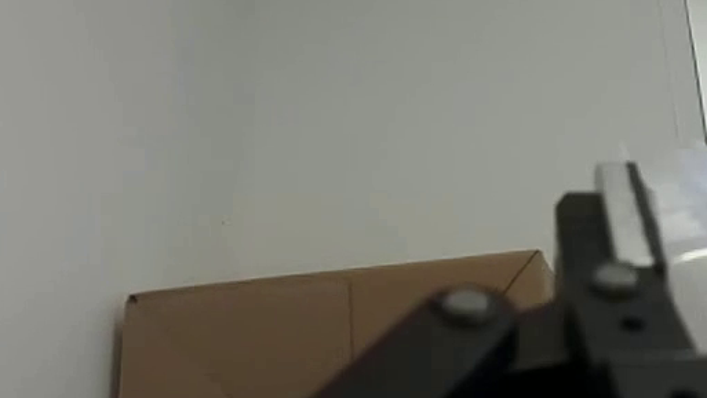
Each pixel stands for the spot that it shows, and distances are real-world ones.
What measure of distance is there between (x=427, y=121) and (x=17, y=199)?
0.505m

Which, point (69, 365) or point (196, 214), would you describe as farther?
point (196, 214)

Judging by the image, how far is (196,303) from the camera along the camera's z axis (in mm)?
1090

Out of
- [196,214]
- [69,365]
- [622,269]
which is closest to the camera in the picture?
[622,269]

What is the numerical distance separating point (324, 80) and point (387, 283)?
37.6cm

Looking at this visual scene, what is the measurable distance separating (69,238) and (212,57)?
38.3 centimetres

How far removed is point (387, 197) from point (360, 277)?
8.27 inches

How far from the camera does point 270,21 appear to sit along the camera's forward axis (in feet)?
4.553

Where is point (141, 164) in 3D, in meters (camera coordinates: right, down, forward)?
(-0.224, -0.039, 1.141)

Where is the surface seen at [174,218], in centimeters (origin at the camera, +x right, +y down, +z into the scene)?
(-19.7, 2.0, 119.3)

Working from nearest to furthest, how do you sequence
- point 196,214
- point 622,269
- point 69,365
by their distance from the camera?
1. point 622,269
2. point 69,365
3. point 196,214

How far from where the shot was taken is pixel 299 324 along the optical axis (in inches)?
41.55

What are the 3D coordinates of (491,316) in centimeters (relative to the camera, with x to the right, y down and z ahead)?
(1.6, 1.4, 11.8)

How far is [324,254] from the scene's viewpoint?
125.7cm

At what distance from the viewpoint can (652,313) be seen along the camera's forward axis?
0.384 feet

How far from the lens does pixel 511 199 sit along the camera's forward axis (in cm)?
119.6

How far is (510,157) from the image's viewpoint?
121.3 cm

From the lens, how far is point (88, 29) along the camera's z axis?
3.504 feet

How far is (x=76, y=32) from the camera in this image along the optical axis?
1047 millimetres

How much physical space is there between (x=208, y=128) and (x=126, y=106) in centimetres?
18.0

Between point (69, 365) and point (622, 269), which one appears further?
point (69, 365)

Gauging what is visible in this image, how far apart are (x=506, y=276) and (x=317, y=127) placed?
387 millimetres
